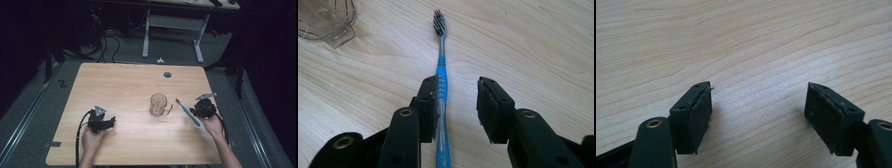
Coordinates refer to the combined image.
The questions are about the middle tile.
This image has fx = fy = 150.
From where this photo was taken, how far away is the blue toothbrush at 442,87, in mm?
About 145mm
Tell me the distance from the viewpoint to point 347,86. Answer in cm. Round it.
About 15cm
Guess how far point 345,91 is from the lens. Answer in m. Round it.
About 0.15m
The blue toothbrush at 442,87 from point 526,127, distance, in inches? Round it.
About 4in
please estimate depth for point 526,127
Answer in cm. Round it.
About 6cm
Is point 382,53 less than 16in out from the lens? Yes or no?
Yes
